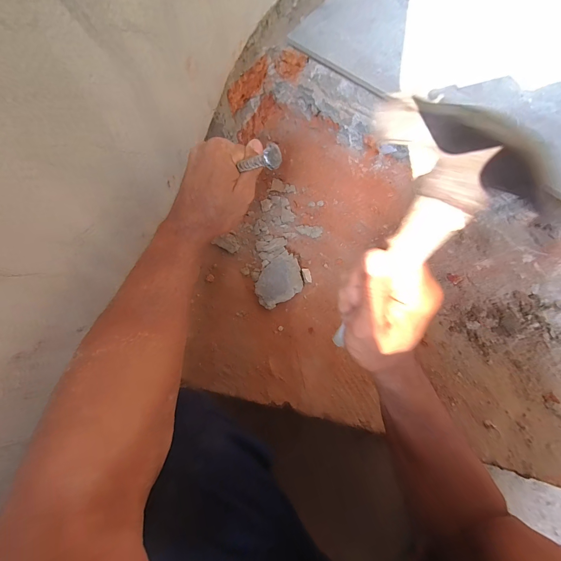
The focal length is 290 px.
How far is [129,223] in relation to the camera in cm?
33.4

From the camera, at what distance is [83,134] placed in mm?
243

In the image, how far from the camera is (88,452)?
0.18 metres

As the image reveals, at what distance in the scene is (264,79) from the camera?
1.581ft

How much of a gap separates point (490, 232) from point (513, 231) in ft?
0.10

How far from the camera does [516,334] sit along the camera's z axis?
0.45 m

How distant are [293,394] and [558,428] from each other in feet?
1.24

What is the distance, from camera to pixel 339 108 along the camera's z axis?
46.0cm

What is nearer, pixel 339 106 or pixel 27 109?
pixel 27 109

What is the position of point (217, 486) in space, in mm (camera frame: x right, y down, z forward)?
(-55, 180, 249)

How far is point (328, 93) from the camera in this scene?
1.485 ft

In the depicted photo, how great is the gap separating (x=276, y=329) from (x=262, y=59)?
0.43 meters

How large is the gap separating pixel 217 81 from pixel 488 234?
461mm

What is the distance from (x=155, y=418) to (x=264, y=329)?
0.27 metres

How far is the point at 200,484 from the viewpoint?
0.792ft

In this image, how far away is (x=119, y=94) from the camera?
25.8 centimetres

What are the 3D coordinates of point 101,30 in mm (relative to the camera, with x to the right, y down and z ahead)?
(-139, -195, 222)

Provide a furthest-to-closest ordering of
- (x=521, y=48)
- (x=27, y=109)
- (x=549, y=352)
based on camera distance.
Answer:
(x=521, y=48)
(x=549, y=352)
(x=27, y=109)

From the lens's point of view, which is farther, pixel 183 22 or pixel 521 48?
pixel 521 48

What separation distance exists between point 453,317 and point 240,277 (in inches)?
14.25

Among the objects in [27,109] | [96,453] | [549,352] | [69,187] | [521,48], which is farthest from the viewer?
[521,48]

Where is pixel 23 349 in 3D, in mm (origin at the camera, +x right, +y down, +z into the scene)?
(-227, 61, 252)
